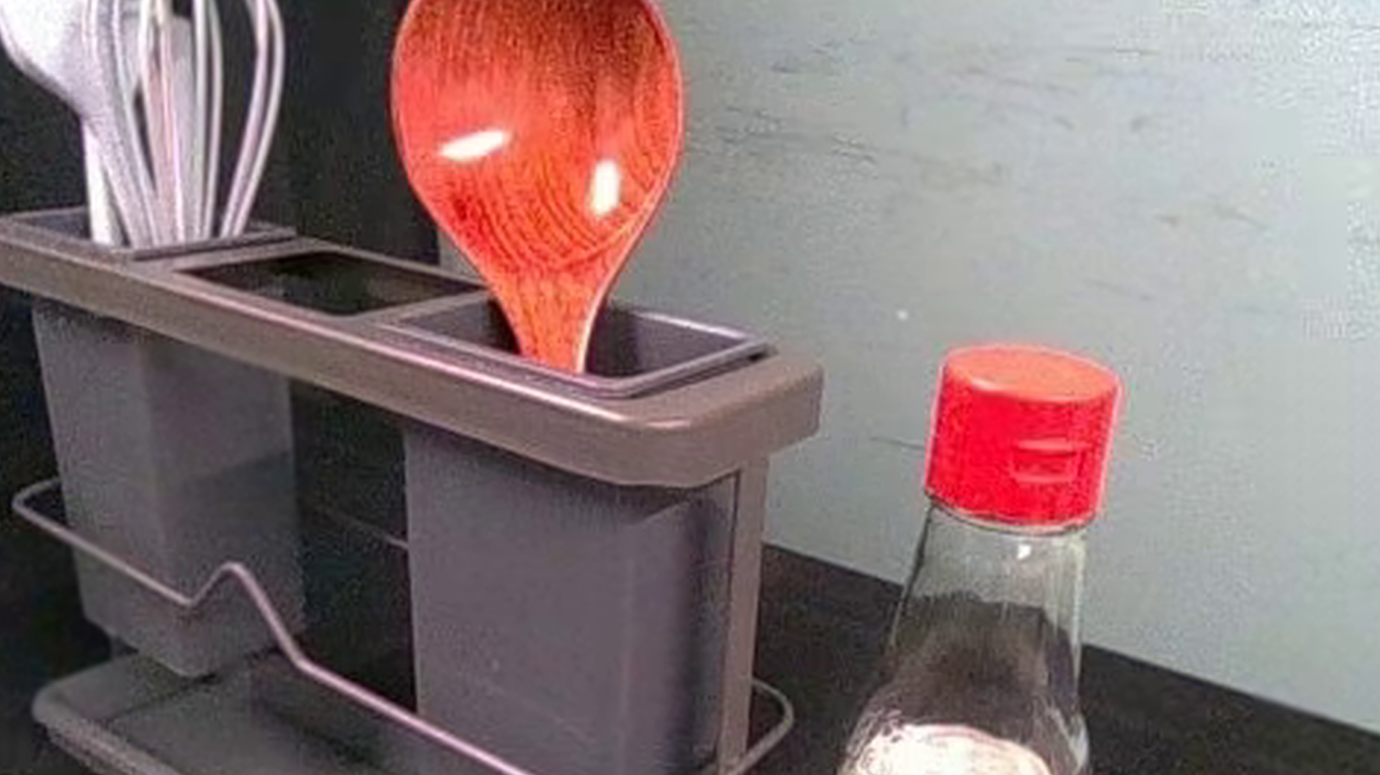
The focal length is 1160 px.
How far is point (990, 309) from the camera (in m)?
0.75
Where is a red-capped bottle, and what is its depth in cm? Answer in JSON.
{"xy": [967, 750], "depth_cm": 20.6}
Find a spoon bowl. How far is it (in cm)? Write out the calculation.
Position in the image: (535, 86)
Edge pixels: (394, 73), (662, 199)
Size in pixels = √((662 - 394)² + (199 - 73)²) = 296 px
Real size ≈ 6.1 cm
Distance from the camera = focal length · real size / size in pixels = 1160 · 6.1 / 296 = 23.9 cm
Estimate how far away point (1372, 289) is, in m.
0.63
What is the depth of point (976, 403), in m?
0.19
